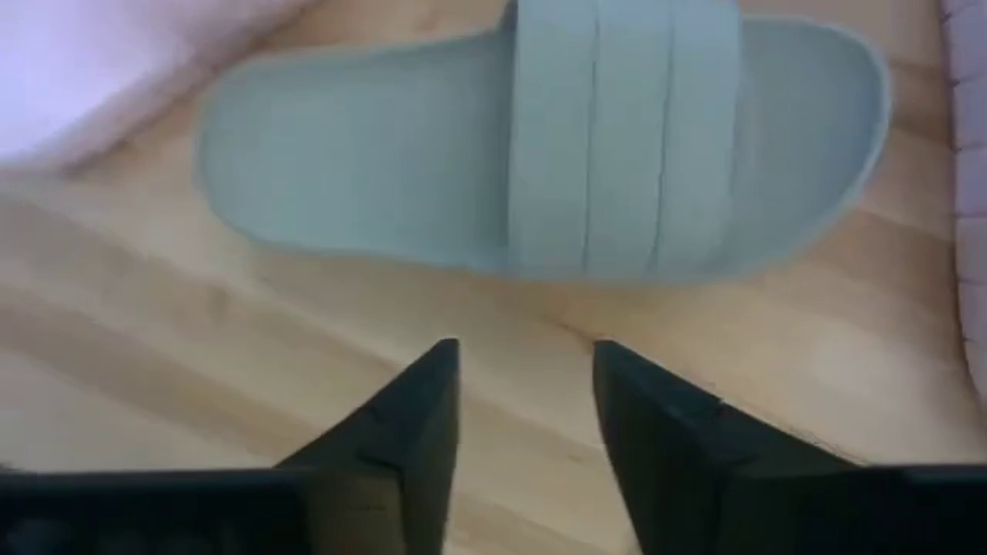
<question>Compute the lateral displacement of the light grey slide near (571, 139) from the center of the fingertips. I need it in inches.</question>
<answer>Right 0.5 inches</answer>
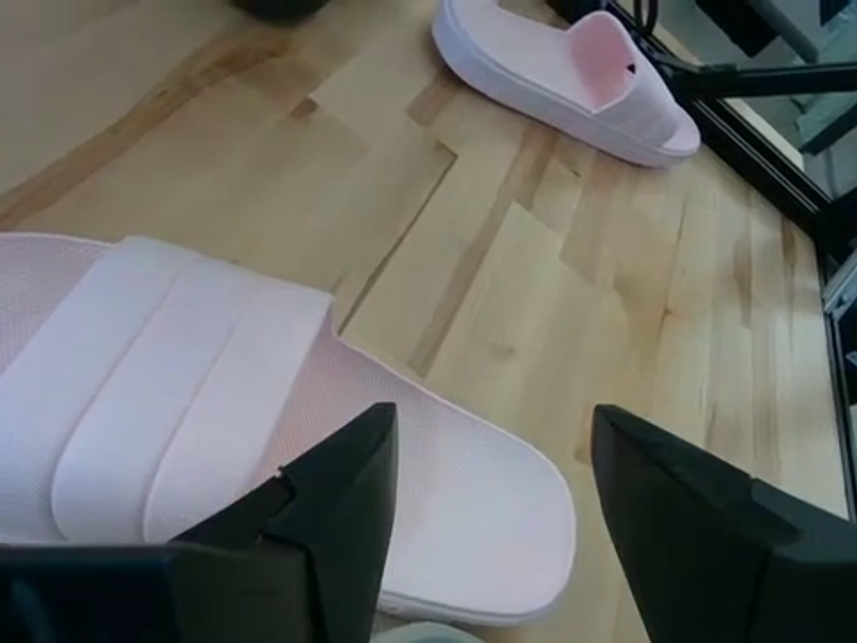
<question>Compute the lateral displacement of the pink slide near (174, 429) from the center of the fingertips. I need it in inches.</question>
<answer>Left 3.2 inches</answer>
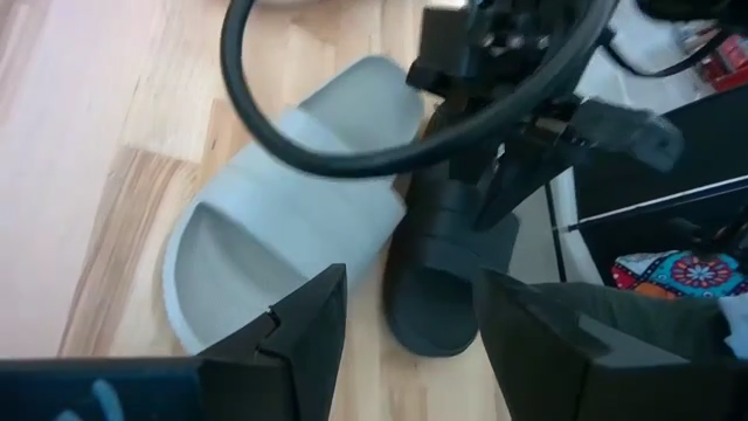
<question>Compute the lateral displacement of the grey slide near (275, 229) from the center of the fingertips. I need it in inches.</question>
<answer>Left 2.5 inches</answer>
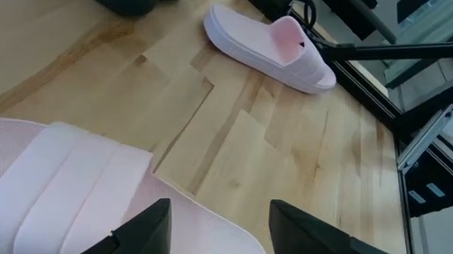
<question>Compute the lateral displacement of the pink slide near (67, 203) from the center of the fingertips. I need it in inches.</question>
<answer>Left 3.1 inches</answer>
